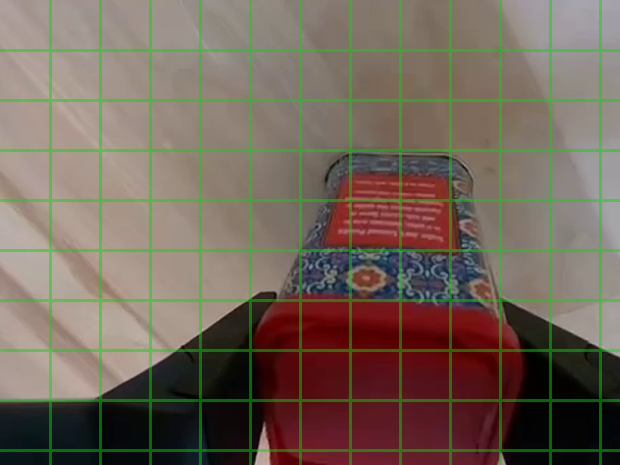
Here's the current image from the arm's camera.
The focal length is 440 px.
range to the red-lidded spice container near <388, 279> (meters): 0.079
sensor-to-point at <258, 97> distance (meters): 0.139
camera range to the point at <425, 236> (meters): 0.092
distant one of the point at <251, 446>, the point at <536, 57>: point at <536, 57>
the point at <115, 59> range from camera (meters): 0.145
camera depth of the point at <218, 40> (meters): 0.133
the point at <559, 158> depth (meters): 0.125
